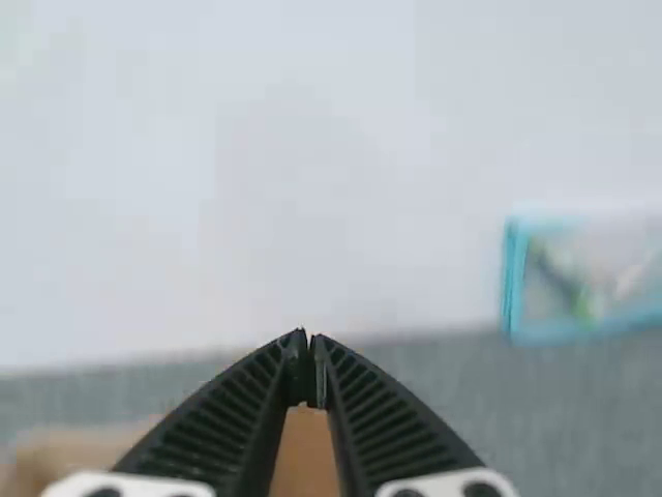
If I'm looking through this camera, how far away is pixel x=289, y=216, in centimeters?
43.6

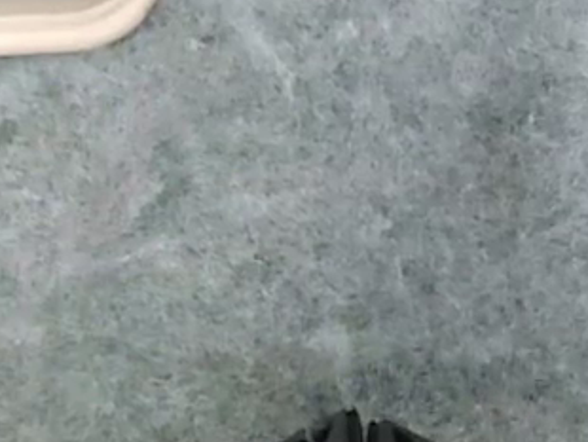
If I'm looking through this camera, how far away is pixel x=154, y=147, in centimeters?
15.6

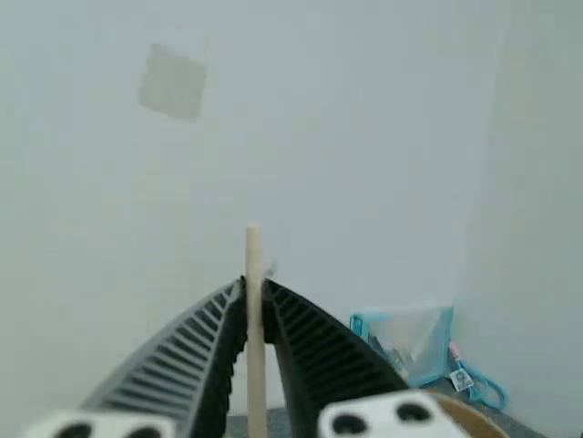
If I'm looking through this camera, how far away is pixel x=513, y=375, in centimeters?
49.8

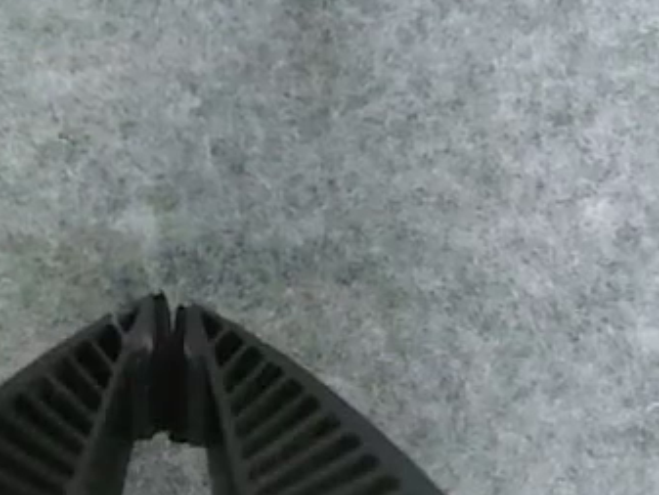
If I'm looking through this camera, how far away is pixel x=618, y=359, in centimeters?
17.1

